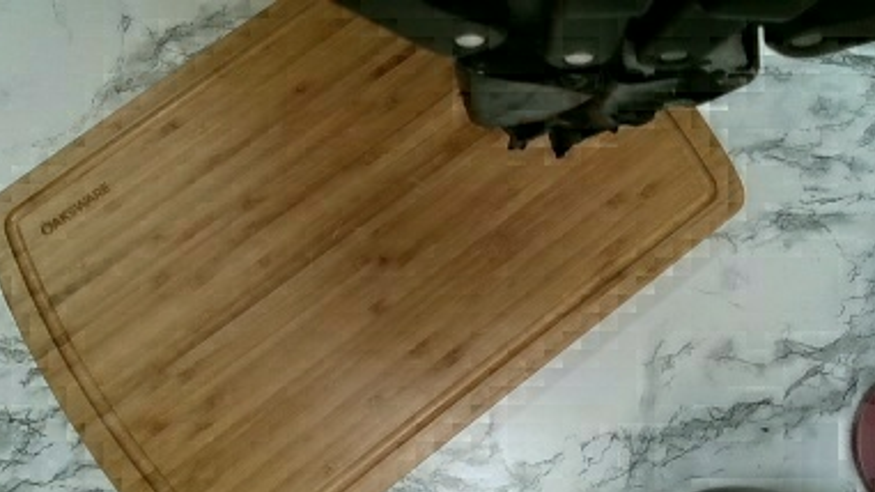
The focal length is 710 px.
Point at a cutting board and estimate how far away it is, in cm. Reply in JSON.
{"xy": [357, 300], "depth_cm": 43.1}
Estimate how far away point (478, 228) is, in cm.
43.8
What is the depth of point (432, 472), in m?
0.413
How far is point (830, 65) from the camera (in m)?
0.474
